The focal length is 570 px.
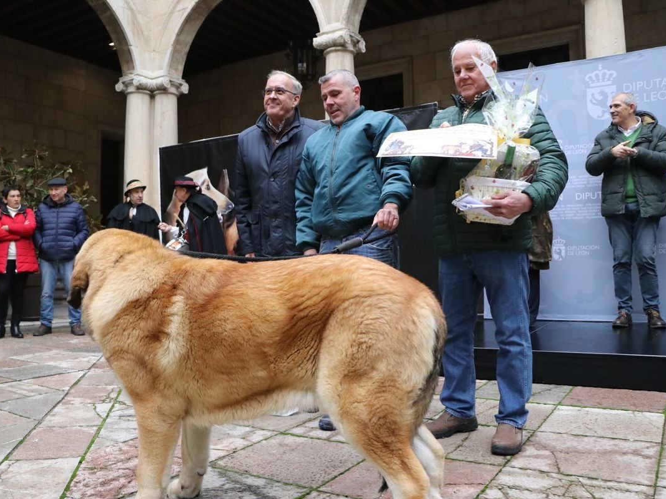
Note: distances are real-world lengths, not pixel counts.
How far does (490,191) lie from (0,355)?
6.16 m

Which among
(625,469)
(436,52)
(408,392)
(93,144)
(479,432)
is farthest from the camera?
(93,144)

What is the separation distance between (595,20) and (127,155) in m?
8.44

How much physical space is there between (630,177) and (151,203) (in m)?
8.47

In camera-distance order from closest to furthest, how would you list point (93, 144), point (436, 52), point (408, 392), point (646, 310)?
point (408, 392)
point (646, 310)
point (436, 52)
point (93, 144)

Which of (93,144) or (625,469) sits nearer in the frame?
(625,469)

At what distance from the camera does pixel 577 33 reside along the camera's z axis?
12.2m

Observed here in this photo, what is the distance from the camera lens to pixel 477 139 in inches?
108

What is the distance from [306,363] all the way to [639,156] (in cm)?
502

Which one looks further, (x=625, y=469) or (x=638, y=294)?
(x=638, y=294)

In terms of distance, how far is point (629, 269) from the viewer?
19.9 ft

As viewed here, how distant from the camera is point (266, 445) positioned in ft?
11.0

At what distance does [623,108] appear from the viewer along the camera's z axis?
5887mm

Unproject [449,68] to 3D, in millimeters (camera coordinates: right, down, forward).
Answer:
(2751, -4284, 13651)

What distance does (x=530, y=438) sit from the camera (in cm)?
336

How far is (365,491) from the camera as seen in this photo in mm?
2632

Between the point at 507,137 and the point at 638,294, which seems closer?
the point at 507,137

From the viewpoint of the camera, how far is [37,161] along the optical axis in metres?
12.1

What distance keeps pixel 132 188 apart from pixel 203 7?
4858 millimetres

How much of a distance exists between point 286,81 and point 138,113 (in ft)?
27.6

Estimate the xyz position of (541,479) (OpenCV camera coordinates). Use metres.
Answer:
(0.99, 1.09, 2.73)

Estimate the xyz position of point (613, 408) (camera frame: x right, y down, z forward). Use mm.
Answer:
(1915, 1090, 3946)

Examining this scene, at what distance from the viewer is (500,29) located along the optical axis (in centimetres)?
1301
